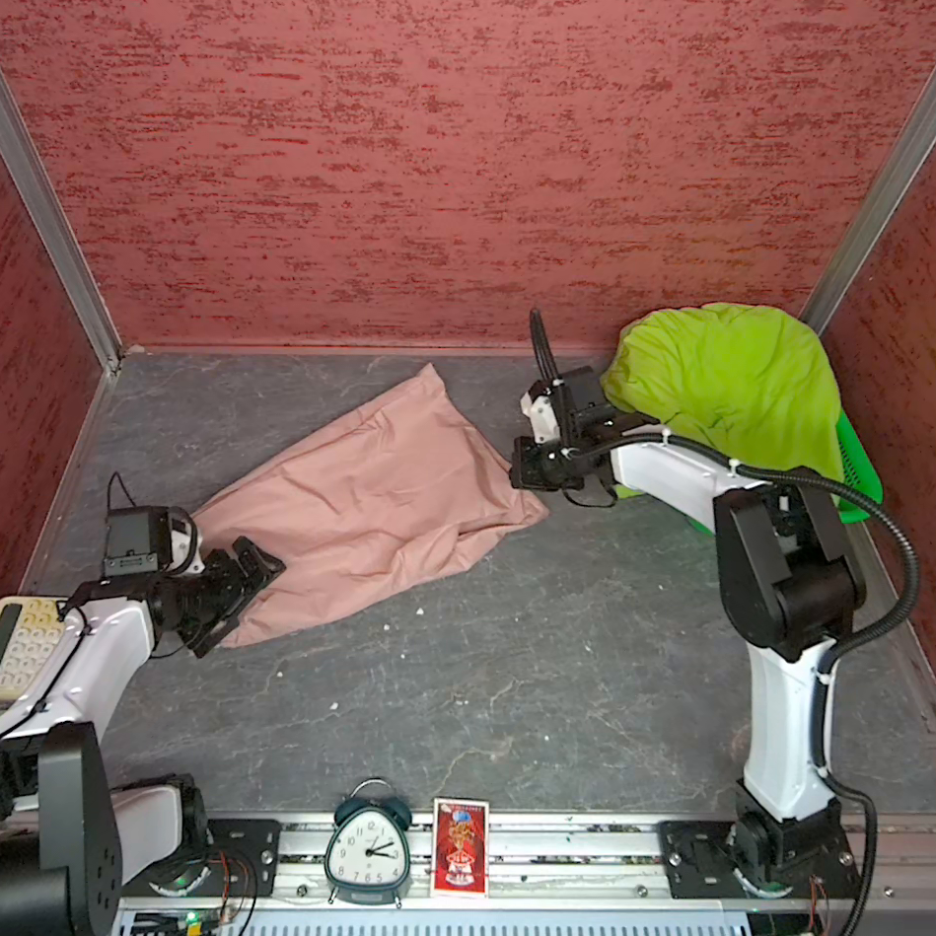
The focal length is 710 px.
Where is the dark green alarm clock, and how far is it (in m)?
(369, 846), 0.726 m
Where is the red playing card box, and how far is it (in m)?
(460, 858), 0.741 m
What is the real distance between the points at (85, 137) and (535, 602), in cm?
87.2
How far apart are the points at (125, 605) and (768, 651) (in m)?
0.531
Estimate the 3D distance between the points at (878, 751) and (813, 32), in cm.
85.8
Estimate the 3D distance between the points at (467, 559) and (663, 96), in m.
0.656
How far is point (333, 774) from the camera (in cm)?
81.2
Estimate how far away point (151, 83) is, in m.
0.908
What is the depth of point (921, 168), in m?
0.965
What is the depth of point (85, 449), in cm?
115.5
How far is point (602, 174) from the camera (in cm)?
100.0
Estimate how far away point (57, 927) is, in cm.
40.8
